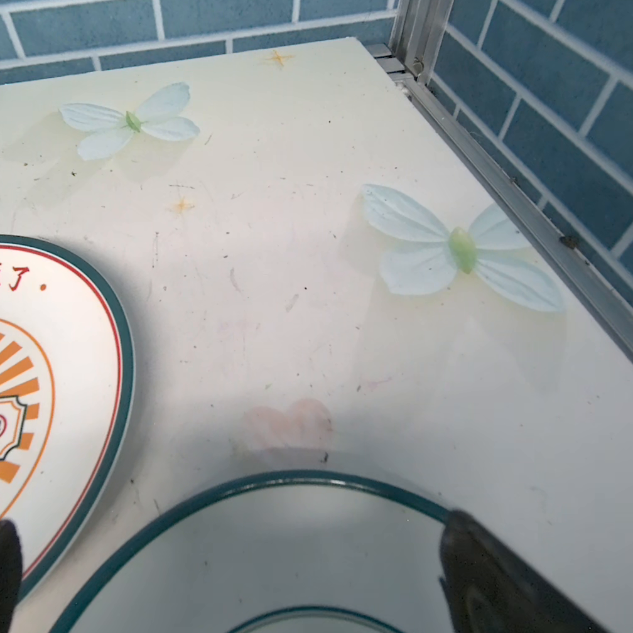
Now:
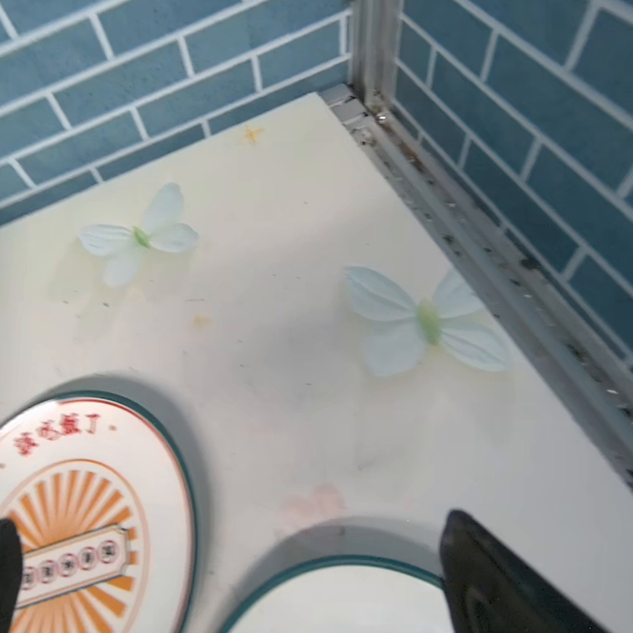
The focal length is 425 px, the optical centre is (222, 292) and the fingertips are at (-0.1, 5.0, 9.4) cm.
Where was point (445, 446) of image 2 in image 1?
[474, 381]
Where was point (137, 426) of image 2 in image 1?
[76, 288]
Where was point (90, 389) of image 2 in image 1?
[29, 238]
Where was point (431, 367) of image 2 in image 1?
[463, 295]
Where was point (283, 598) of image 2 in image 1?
[228, 518]
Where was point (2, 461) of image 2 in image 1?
out of view
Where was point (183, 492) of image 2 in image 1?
[117, 372]
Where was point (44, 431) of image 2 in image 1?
out of view
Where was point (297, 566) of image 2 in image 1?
[257, 479]
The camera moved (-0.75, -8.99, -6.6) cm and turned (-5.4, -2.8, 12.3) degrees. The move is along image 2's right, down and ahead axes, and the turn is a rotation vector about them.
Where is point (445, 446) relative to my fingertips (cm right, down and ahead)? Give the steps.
Match in image 1: (474, 381)
Lens distortion: small
Without the rotation = (474, 381) rotated by (5.4, 2.8, -12.3) degrees = (510, 283)
Shift in y = 283 − 446 = -163 px
Pixels from centre = 283 − 292 = -9 px
Depth = (focal length × move down − pixels from centre × move ahead) / shift = (425 × (-8.99) − (-9) × (-6.6)) / (-163) = (-3820.75 − 59.4) / (-163) = -3880.15 / (-163) = 23.8 cm
Right of the camera ≈ 12.5 cm
Down from the camera ≈ 8.0 cm
Offset = (right, down, depth) − fingertips = (12.5, 8.0, 23.8) − (-0.1, 5.0, 9.4) = (12.6, 3.0, 14.4) cm
If I closed now, would that point be between the fingertips? no
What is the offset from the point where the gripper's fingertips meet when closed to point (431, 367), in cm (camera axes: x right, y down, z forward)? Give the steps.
Match in image 1: (463, 295)
Lens distortion: small
Without the rotation = (463, 295) rotated by (5.4, 2.8, -12.3) degrees = (484, 199)
Shift in y = 199 − 367 = -168 px
Pixels from centre = 199 − 292 = -93 px
Depth = (focal length × move down − pixels from centre × move ahead) / shift = (425 × (-8.99) − (-93) × (-6.6)) / (-168) = (-3820.75 − 613.8) / (-168) = -4434.55 / (-168) = 26.4 cm
Right of the camera ≈ 13.0 cm
Down from the camera ≈ 4.3 cm
Offset = (right, down, depth) − fingertips = (13.0, 4.3, 26.4) − (-0.1, 5.0, 9.4) = (13.1, -0.7, 17.0) cm
If I closed now, would that point be between the fingertips? no
